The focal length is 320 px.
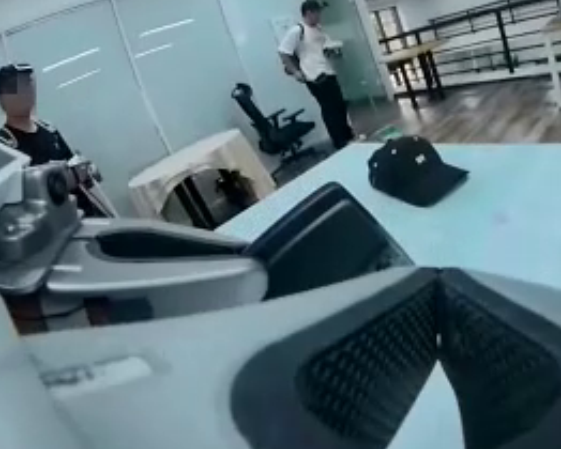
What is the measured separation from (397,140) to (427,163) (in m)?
0.097

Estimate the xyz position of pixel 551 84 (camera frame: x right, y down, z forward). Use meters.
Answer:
(2.677, -1.309, 2.253)

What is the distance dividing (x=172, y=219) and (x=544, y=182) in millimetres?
3100

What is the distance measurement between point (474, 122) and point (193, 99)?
9.271ft

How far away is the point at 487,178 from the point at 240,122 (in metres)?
3.323

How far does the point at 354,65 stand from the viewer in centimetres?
427.0

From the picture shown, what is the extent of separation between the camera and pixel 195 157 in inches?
102.27

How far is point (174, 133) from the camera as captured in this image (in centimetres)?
335.9

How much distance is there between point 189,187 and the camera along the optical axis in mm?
3158

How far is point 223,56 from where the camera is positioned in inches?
133.19

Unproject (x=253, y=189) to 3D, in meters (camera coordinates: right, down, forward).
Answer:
(-0.231, -0.295, 2.974)

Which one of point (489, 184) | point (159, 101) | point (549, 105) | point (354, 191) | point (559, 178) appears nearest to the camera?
point (559, 178)

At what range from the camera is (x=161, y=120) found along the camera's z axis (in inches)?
129.06

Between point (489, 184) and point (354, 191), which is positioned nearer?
point (489, 184)

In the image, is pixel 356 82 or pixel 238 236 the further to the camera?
pixel 356 82

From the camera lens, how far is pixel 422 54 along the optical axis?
10.652 ft

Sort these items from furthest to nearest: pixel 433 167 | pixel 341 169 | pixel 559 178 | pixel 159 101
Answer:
1. pixel 159 101
2. pixel 341 169
3. pixel 433 167
4. pixel 559 178

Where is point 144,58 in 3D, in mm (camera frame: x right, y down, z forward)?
(-1421, -1441, 3063)

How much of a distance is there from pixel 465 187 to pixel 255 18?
11.898 feet

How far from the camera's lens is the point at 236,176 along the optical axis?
3.114m

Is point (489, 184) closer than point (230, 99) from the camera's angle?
Yes

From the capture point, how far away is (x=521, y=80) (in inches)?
106.64

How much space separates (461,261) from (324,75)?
289.0 cm
